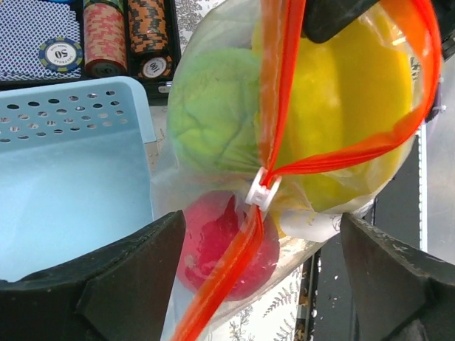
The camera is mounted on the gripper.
> How much does the wrist need to advance for the fingertips to be even with the bag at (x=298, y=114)?
Something like 0.7 cm.
> Check the distance from my fingertips to the blue basket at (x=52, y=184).
Close to 26.2 cm.
> How far the fingers are from the red apple?
It measures 2.3 cm.
> How far sideways must you move the gripper to be aligned with the bag?
Probably 1.3 cm right.
